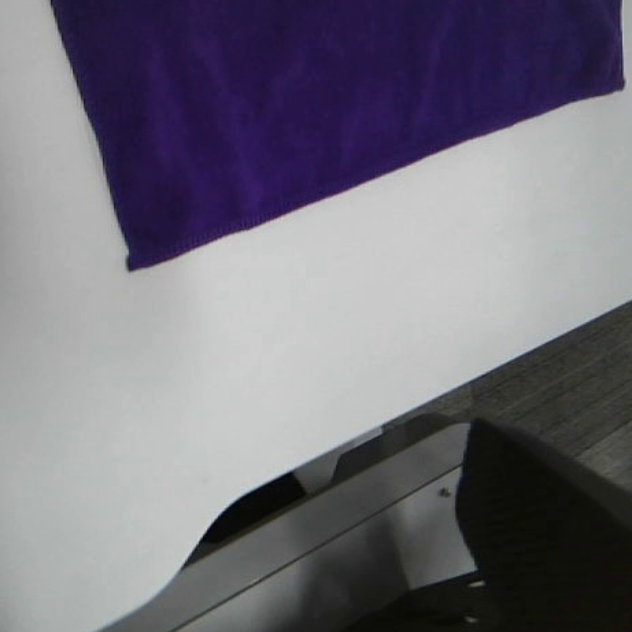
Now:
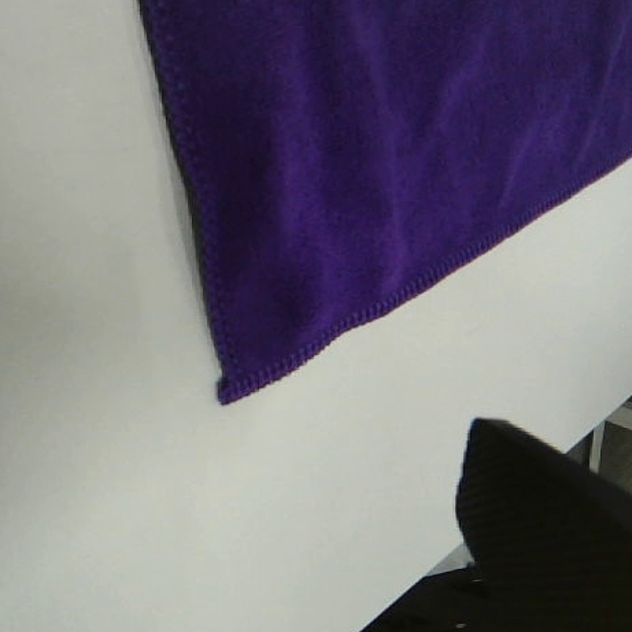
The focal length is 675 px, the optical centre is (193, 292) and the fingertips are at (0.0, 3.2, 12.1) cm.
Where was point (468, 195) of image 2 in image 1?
[309, 154]
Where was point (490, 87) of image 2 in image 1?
[315, 83]
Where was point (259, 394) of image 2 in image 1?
[156, 267]
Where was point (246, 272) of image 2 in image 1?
[136, 187]
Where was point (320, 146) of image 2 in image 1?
[181, 113]
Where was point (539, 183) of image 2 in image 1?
[376, 151]
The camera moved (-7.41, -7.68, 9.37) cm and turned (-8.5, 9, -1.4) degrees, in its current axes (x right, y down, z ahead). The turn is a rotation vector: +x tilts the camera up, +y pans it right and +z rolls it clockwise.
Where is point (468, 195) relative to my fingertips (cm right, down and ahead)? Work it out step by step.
In image 1: (309, 154)
Lens distortion: small
Without the rotation = (309, 154) rotated by (8.5, -9, 1.4) degrees = (209, 50)
Parallax in x = 209 - 468 = -259 px
Pixels from centre = 209 - 193 = 16 px
Depth = (focal length * move right - pixels from centre * move ahead) / parallax = (675 * (-7.41) - 16 * 9.37) / (-259) = (-5001.75 - 149.92) / (-259) = -5151.67 / (-259) = 19.9 cm
Right of the camera = (x - centre x) * depth / focal length = (468 - 193) * 19.9 / 675 = 8.1 cm
Down from the camera = (y - centre y) * depth / focal length = (195 - 292) * 19.9 / 675 = -2.9 cm
From the fingertips = (right, down, depth) - fingertips = (8.1, -2.9, 19.9) - (0.0, 3.2, 12.1) = (8.1, -6.1, 7.8) cm
Would the fingertips close on that exact spot? no
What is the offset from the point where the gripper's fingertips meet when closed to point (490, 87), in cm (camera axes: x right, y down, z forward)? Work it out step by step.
In image 1: (315, 83)
Lens distortion: small
Without the rotation = (315, 83) rotated by (8.5, -9, 1.4) degrees = (218, -26)
Parallax in x = 218 - 490 = -272 px
Pixels from centre = 218 - 193 = 25 px
Depth = (focal length * move right - pixels from centre * move ahead) / parallax = (675 * (-7.41) - 25 * 9.37) / (-272) = (-5001.75 - 234.25) / (-272) = -5236 / (-272) = 19.2 cm
Right of the camera: about 8.3 cm
Down from the camera: about -5.8 cm
From the fingertips = (right, down, depth) - fingertips = (8.3, -5.8, 19.2) - (0.0, 3.2, 12.1) = (8.3, -9.0, 7.1) cm
Would the fingertips close on that exact spot? no
